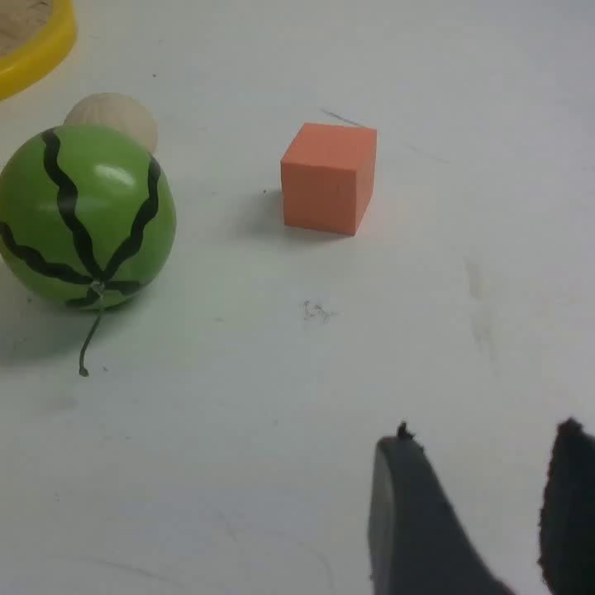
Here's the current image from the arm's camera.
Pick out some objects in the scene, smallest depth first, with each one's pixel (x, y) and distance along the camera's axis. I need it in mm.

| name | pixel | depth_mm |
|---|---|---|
| orange block | [327, 171] | 308 |
| beige ball | [123, 113] | 379 |

